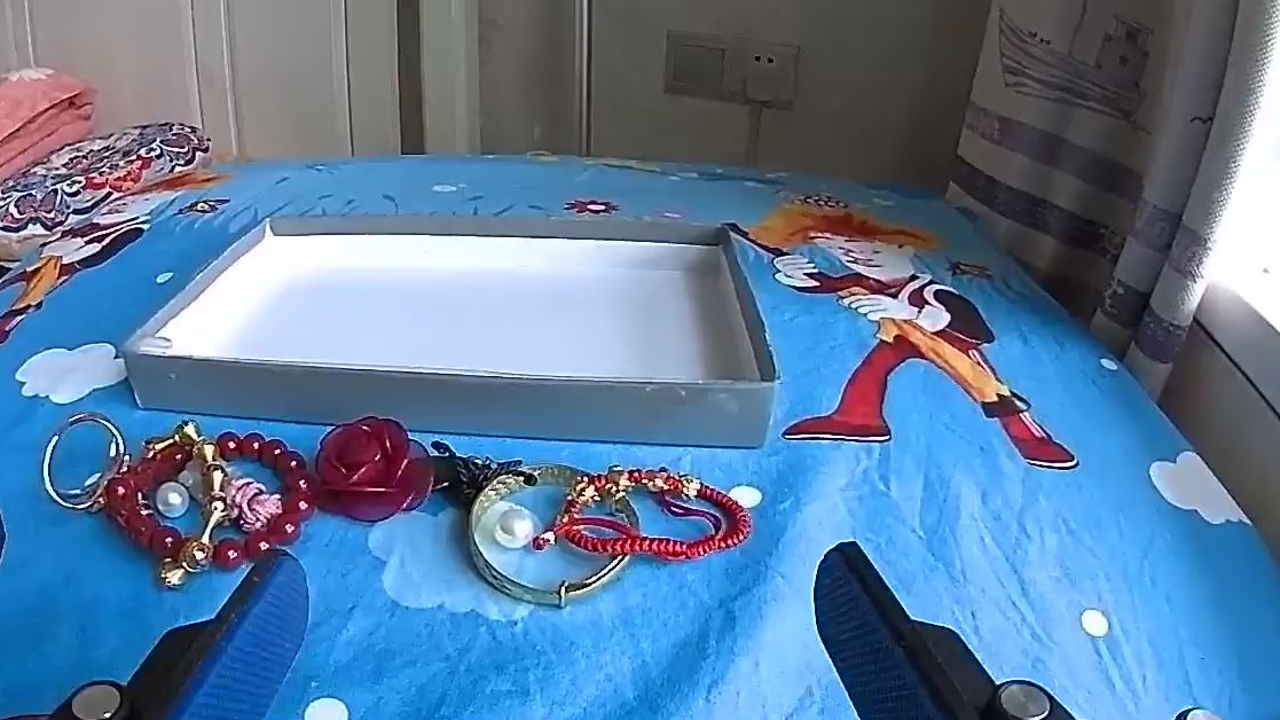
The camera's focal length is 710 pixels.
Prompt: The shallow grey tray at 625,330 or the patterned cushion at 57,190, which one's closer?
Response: The shallow grey tray.

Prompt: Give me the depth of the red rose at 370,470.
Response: About 24.2 centimetres.

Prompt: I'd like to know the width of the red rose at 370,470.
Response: About 4.3 centimetres.

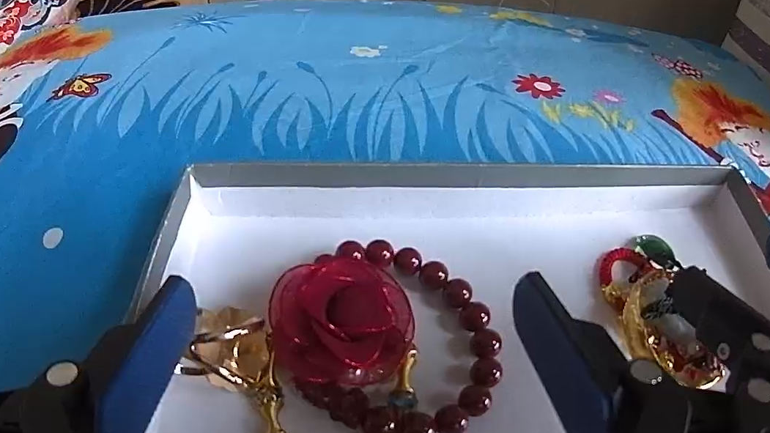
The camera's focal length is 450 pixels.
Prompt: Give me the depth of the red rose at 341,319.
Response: About 12.9 centimetres.

